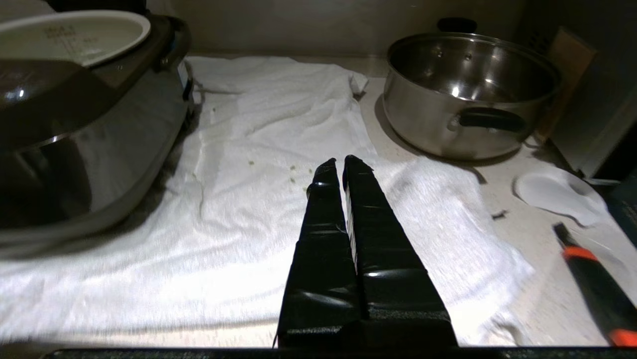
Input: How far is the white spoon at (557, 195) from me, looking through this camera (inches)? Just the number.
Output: 17.7
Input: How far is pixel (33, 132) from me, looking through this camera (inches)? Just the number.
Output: 10.5
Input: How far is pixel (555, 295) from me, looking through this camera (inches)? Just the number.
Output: 13.8
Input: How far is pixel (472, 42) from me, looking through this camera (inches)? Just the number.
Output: 22.4
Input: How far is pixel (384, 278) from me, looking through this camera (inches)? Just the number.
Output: 3.0
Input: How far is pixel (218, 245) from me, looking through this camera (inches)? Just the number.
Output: 14.7
